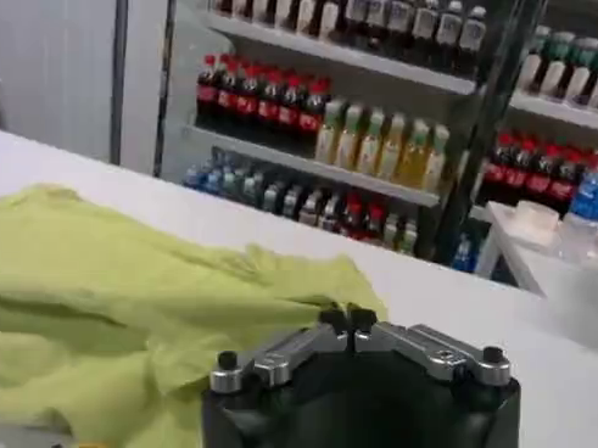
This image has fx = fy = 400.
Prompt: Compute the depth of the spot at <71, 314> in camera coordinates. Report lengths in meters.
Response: 0.348

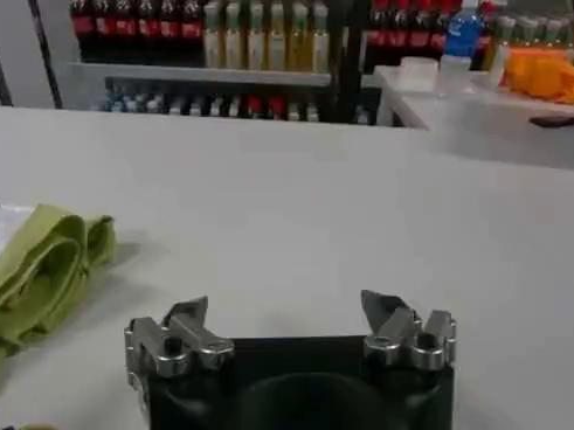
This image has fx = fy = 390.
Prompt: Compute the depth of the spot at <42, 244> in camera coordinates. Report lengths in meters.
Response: 0.262

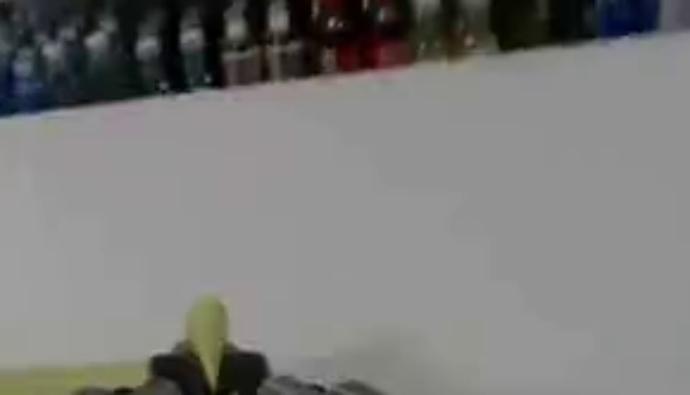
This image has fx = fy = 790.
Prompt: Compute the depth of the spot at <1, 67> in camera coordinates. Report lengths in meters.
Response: 1.257

